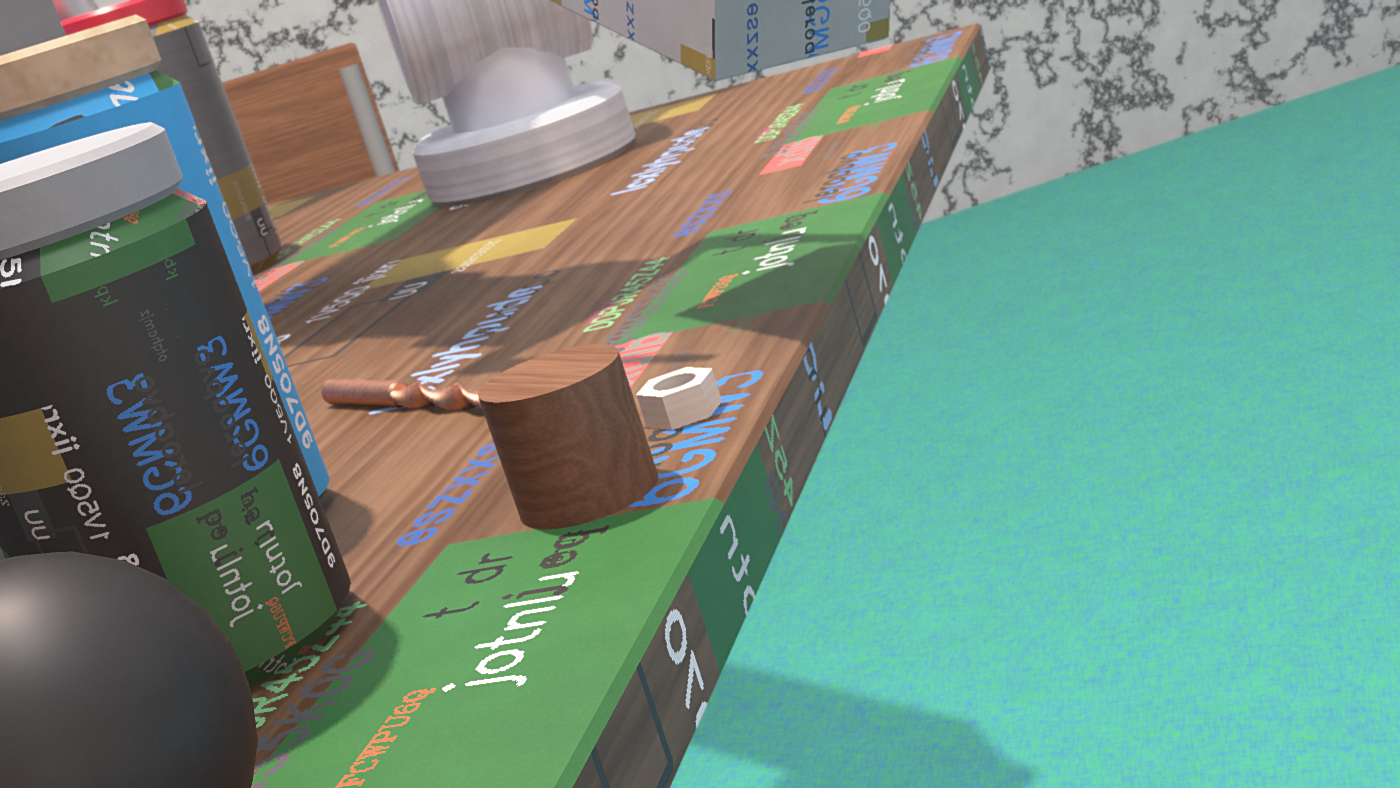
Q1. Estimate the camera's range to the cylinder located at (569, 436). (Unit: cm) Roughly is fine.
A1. About 42cm

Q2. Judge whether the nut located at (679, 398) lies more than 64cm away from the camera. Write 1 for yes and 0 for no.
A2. 0

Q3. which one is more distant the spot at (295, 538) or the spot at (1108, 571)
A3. The spot at (1108, 571)

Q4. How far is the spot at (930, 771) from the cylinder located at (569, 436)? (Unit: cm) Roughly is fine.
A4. About 150cm

